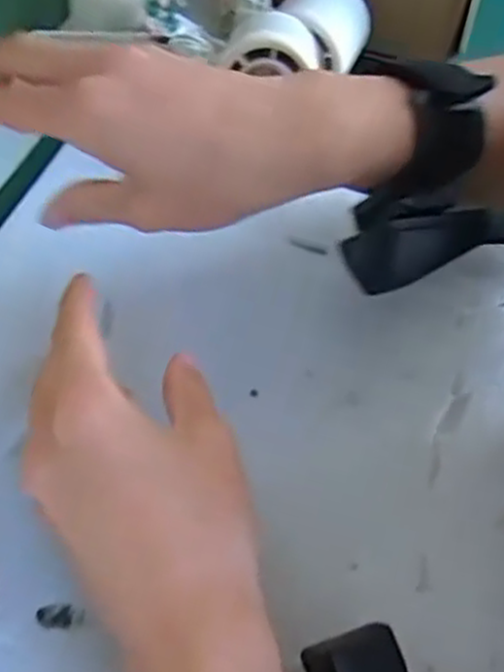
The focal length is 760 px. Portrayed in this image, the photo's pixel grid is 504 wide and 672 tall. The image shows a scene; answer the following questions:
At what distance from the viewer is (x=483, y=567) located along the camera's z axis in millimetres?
308

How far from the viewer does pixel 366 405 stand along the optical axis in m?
0.350

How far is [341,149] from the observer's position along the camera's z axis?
294 millimetres

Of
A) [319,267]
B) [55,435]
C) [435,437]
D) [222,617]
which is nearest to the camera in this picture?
[222,617]

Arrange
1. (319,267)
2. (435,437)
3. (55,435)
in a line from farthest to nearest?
1. (319,267)
2. (435,437)
3. (55,435)

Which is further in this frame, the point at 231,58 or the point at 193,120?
the point at 231,58

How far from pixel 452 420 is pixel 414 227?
0.290ft

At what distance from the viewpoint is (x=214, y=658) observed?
214 millimetres

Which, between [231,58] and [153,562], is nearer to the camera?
[153,562]

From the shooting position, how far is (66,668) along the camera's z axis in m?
0.269

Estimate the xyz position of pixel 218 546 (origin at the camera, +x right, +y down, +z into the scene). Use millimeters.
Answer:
(-11, 65, 232)

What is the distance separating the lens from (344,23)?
479mm

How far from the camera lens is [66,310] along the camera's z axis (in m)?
0.283

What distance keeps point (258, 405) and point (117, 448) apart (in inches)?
4.49

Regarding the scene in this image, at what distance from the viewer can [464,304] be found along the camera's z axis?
0.384 m

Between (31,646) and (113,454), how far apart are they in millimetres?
91

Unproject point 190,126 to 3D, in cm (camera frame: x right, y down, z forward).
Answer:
(-2.3, -7.7, 28.2)

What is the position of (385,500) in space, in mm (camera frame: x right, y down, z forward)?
(56, 70, 322)

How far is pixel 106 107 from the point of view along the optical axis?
10.87 inches

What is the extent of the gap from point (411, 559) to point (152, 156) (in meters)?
0.189

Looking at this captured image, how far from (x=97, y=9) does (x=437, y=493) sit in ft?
1.132

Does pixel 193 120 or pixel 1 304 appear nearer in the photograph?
pixel 193 120

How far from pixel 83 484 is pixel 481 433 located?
0.190m
